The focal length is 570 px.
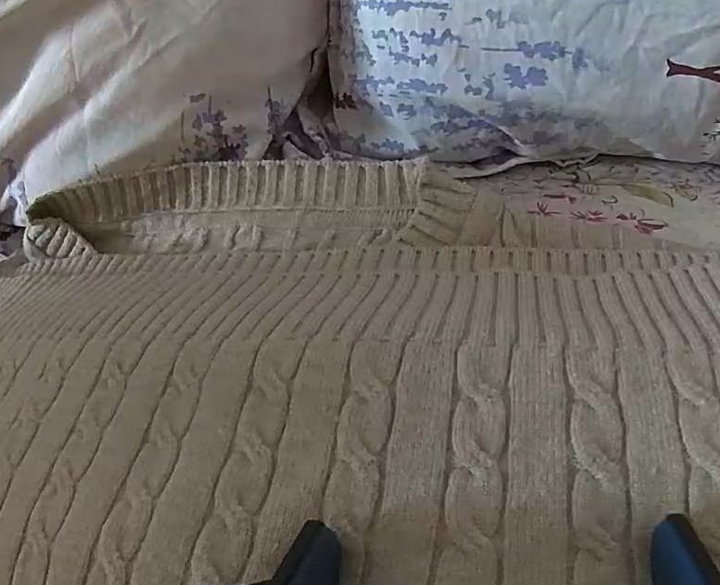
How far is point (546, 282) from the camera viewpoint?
0.18 m

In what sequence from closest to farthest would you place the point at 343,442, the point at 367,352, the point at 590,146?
the point at 343,442 < the point at 367,352 < the point at 590,146

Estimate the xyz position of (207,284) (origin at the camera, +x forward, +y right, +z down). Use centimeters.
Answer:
(21.4, -5.8, -0.4)

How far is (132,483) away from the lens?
13.9 cm

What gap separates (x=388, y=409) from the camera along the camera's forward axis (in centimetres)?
14.6

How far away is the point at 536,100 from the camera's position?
219 mm

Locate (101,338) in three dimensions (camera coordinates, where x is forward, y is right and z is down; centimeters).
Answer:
(19.5, -9.5, 1.3)

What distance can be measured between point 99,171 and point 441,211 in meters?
0.15

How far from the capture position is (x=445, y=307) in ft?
0.58

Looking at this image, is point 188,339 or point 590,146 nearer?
point 188,339

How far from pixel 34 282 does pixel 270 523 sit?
0.626 ft

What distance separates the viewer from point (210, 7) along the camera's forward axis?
223 millimetres

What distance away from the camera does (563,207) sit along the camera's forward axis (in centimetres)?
22.3

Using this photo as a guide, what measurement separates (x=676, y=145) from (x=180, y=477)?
0.23m

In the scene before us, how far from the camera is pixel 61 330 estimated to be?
0.20 m

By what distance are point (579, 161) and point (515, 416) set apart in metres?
0.16

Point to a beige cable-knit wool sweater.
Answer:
(498, 431)

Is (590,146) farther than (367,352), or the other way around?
(590,146)
